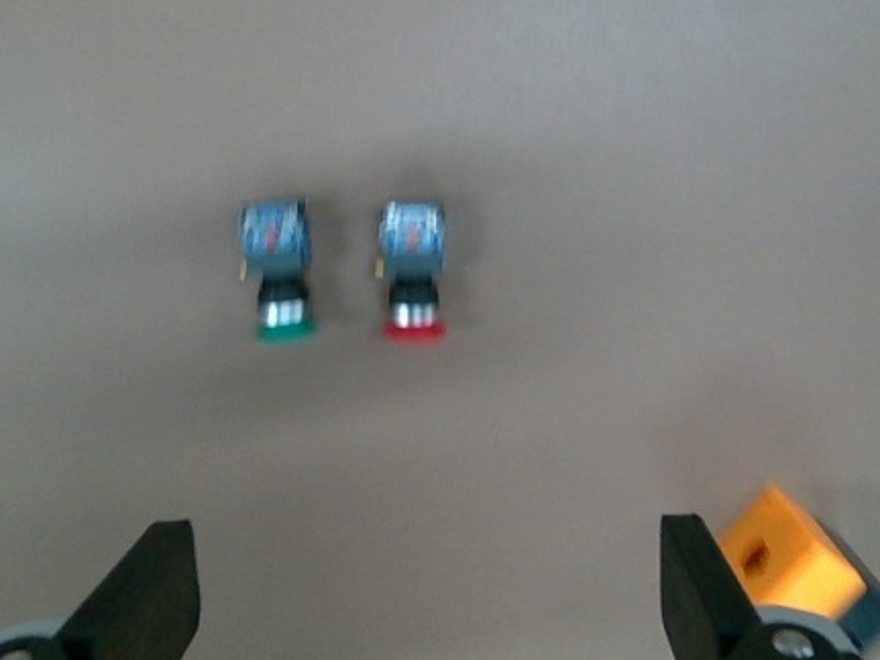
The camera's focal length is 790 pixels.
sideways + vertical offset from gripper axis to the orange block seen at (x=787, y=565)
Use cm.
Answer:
It's 18.2 cm to the right and 14.9 cm down in the gripper's frame.
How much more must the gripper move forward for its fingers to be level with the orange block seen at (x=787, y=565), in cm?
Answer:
25.2 cm ahead.
